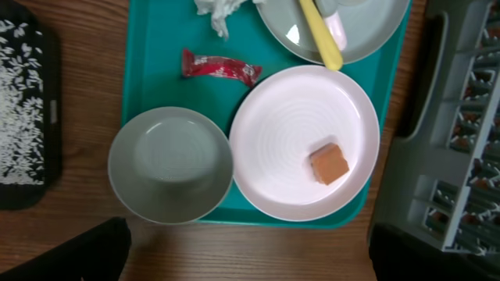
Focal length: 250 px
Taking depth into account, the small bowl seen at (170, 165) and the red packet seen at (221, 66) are 12.6 cm apart.
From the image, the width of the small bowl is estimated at 12.0 cm.
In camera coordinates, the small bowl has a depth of 29.3 cm.
